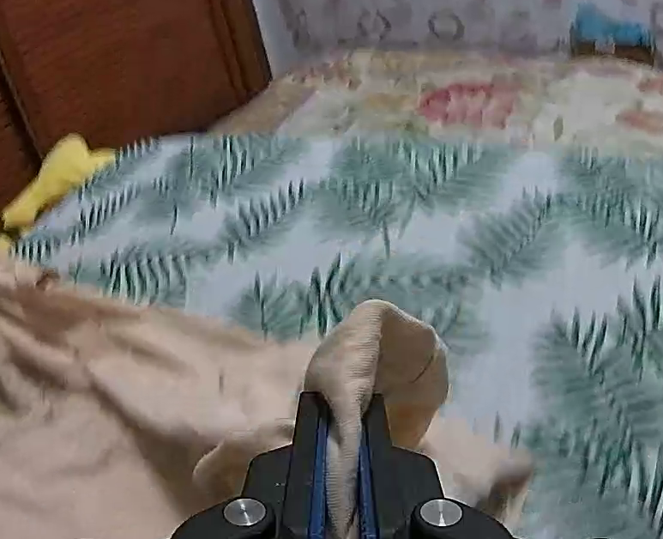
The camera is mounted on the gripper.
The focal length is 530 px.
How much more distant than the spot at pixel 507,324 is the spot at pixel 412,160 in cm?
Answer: 16.3
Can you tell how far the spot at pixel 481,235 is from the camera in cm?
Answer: 36.4
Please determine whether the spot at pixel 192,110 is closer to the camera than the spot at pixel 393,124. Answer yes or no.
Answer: no
